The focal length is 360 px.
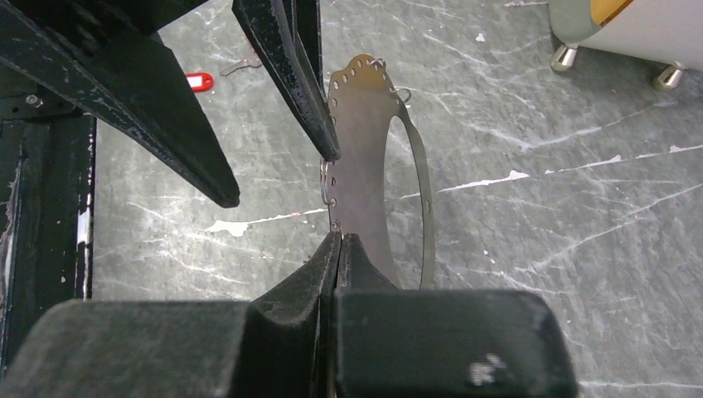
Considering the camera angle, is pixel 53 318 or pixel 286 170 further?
pixel 286 170

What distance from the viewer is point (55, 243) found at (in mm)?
322

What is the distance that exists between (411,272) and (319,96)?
25.2 cm

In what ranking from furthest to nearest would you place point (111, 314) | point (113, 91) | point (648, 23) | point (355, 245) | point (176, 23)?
point (176, 23)
point (648, 23)
point (355, 245)
point (113, 91)
point (111, 314)

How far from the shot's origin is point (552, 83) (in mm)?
418

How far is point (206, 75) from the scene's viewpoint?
38.6 centimetres

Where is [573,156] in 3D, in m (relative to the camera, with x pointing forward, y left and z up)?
(0.390, -0.235, 0.045)

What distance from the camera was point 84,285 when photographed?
314 millimetres

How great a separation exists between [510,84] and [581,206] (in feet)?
0.51

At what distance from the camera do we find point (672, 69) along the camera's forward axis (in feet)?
1.32

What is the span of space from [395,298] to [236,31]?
0.45 metres

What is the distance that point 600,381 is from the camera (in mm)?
320

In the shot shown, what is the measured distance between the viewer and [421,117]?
39.1cm

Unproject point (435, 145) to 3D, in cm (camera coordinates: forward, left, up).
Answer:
(38.2, -8.2, 5.5)

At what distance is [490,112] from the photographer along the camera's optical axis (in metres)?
0.40

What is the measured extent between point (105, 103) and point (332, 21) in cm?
37.0

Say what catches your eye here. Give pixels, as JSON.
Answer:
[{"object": "keyring", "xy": [364, 141]}]

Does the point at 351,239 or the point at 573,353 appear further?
the point at 573,353
